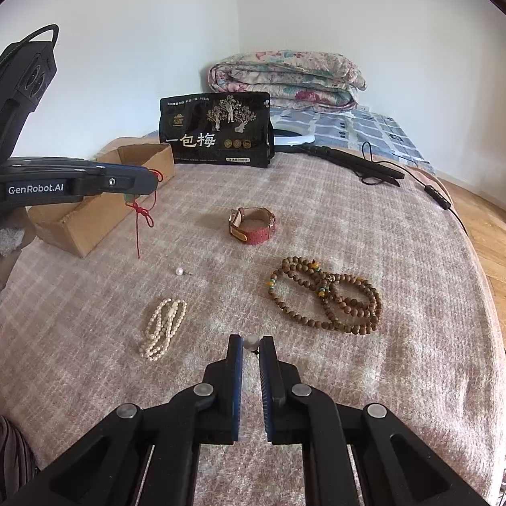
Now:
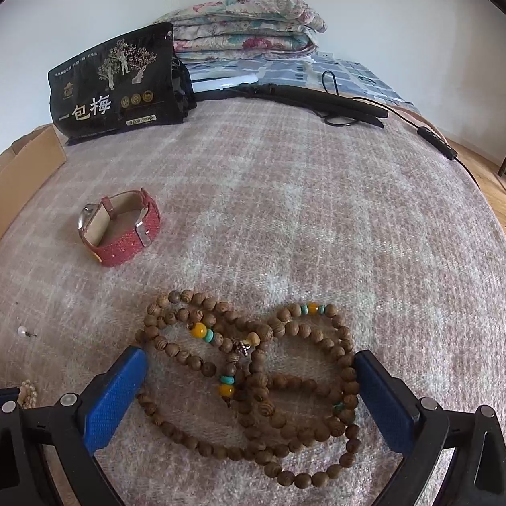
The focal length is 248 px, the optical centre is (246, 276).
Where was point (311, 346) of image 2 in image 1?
[354, 287]
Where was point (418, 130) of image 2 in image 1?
[425, 188]
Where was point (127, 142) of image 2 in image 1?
[229, 174]
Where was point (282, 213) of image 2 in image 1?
[339, 232]
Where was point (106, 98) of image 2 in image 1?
[211, 136]
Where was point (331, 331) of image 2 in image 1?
[363, 282]
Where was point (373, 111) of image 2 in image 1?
[394, 174]
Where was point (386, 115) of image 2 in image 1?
[402, 177]
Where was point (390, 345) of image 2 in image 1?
[390, 292]
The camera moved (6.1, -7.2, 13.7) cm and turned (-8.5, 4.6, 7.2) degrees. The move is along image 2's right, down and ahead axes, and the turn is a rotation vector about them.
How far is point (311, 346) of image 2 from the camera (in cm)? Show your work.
Match in image 1: (354, 287)
Lens distortion: too large to triangulate
Estimated depth ~ 11.1 cm
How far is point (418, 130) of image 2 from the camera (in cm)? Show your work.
Match in image 1: (425, 188)
Lens distortion: too large to triangulate
Estimated depth ~ 25.1 cm
